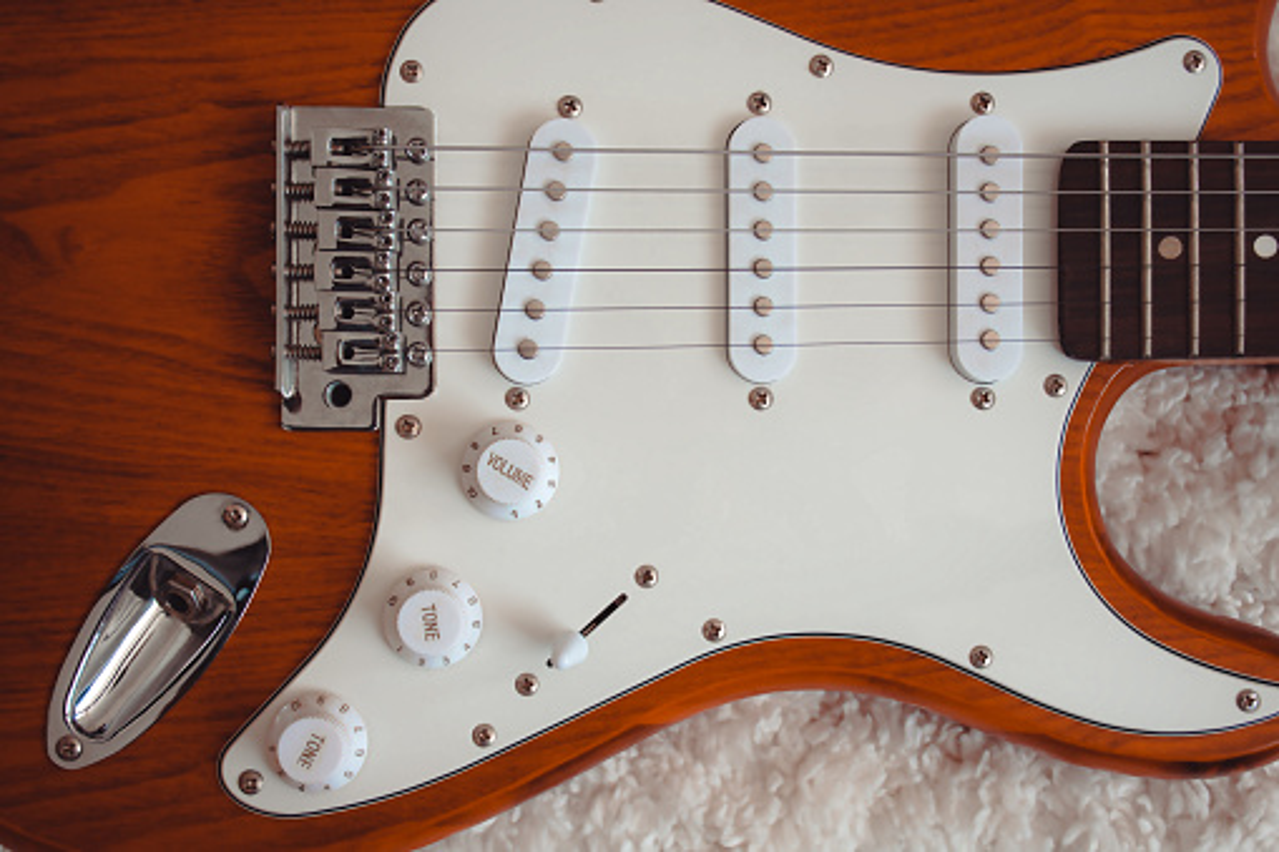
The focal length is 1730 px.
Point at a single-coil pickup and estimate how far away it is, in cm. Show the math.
Position in the image: (986, 250)
Edge pixels: (986, 116), (986, 383)
Span in the image = 383 - 116 = 267 px
Real span ≈ 7.0 cm
Depth = focal length · real span / span in the image = 1730 · 7.0 / 267 = 45.4 cm
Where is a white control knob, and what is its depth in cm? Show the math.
Position in the image: (511, 471)
Edge pixels: (468, 443), (549, 498)
Span in the image = √((549 - 468)² + (498 - 443)²) = 98 px
Real span ≈ 2.5 cm
Depth = focal length · real span / span in the image = 1730 · 2.5 / 98 = 44.1 cm
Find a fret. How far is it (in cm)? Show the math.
Position in the image: (1147, 252)
Edge pixels: (1147, 142), (1147, 355)
Span in the image = 355 - 142 = 213 px
Real span ≈ 5.7 cm
Depth = focal length · real span / span in the image = 1730 · 5.7 / 213 = 46.3 cm
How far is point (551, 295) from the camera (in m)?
0.444
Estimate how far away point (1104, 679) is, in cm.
45.7
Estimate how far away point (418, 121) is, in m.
0.440
